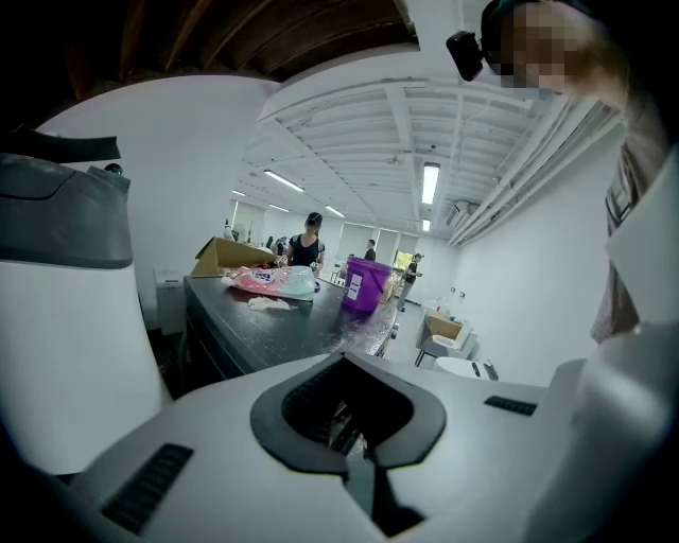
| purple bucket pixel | 363,285 |
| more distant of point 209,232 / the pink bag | point 209,232 |
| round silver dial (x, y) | Not in this picture |
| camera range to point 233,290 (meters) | 0.401 |
